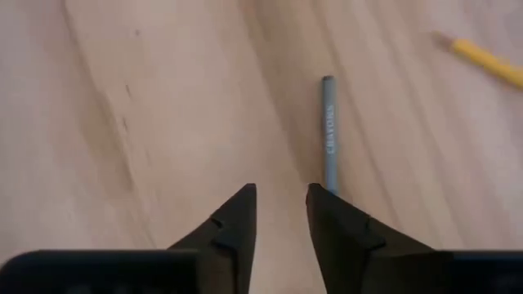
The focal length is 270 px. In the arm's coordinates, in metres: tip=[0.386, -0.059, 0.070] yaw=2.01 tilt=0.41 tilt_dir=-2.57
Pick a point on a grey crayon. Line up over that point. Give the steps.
Grey crayon: pixel (328, 134)
Spot straight below the gripper: (281, 180)
Offset right in the picture ≈ 0.032 m
Offset up in the picture ≈ 0.031 m
Picture right, in the arm's axes = (cos(yaw), sin(yaw)) = (cos(2.01), sin(2.01)) = (-0.425, 0.905)
Picture up, in the arm's axes = (-sin(yaw), cos(yaw)) = (-0.905, -0.425)
Move = offset right · picture right + offset up · picture up = 0.032 · (-0.425, 0.905) + 0.031 · (-0.905, -0.425) = (-0.042, 0.016) m
New position = tip + move = (0.386, -0.059) + (-0.042, 0.016) = (0.344, -0.043) m
Distance to move = √((-0.042)² + 0.016²) = 0.045 m
Lined up already (within 0.02 m)? 0.045 ≥ 0.02, so no
